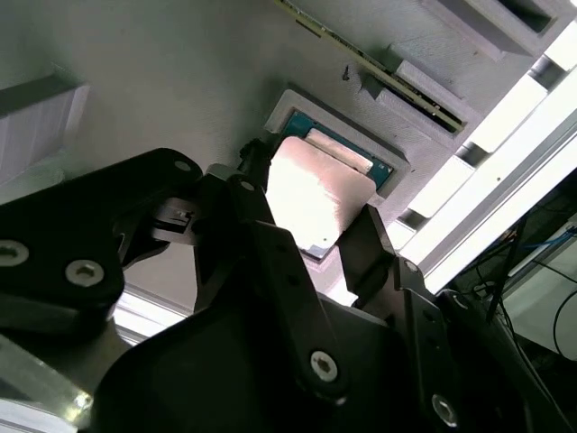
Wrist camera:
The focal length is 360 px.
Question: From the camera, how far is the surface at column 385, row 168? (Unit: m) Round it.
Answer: 0.14 metres

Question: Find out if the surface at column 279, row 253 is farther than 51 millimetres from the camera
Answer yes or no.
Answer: yes

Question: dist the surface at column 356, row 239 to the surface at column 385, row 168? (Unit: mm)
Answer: 31 millimetres

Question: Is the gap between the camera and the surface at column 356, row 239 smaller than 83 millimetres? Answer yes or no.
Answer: no

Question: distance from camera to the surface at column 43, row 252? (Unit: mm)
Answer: 66 millimetres

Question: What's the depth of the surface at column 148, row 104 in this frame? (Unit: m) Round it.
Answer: 0.14 metres

